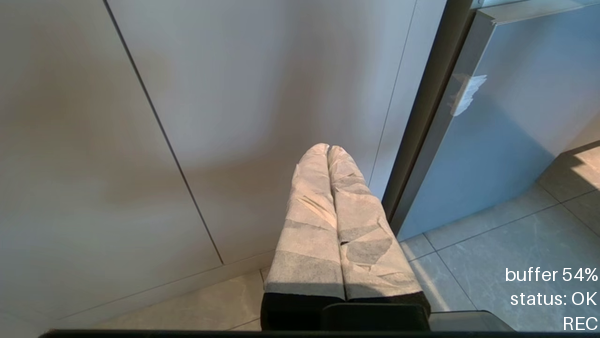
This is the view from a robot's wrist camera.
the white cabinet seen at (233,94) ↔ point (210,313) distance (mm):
715
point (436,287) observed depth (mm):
996
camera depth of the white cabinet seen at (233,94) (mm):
502
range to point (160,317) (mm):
918
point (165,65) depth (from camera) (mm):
426
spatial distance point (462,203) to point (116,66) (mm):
1028
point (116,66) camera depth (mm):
402
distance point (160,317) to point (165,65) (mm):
793
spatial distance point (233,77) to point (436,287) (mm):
917
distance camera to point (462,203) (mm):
1021
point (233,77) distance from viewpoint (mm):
481
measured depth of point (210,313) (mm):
926
